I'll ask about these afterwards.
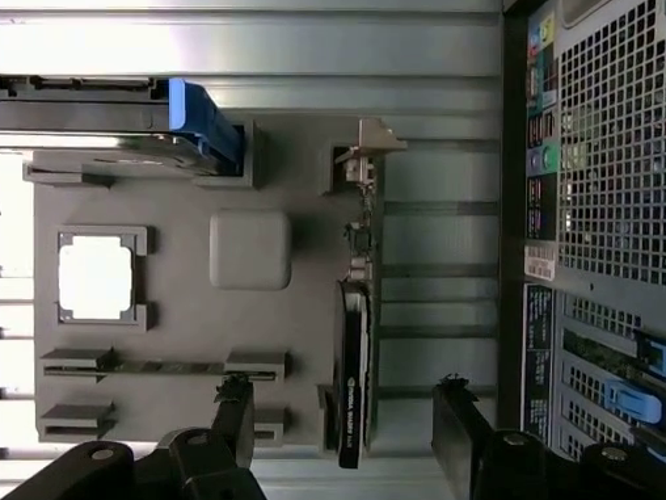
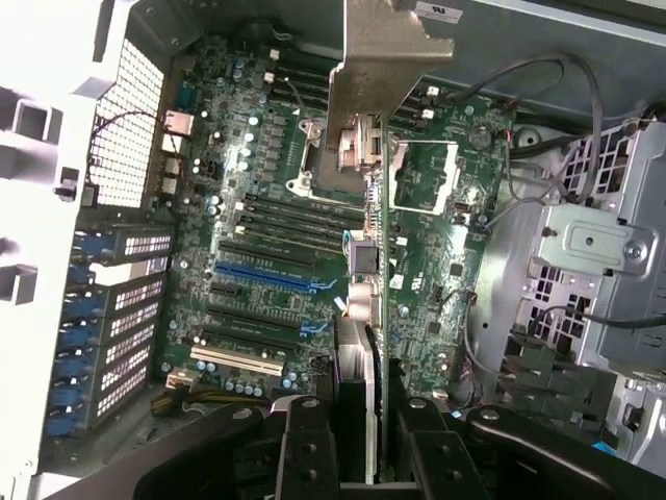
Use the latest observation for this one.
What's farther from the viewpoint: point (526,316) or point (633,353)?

Point (526,316).

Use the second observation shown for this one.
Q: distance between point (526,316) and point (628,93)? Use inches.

8.3 in.

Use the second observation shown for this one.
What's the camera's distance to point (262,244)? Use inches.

15.0 in.

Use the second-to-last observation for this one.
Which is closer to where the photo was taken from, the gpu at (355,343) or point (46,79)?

Point (46,79).

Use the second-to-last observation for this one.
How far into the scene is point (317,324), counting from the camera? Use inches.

12.9 in.

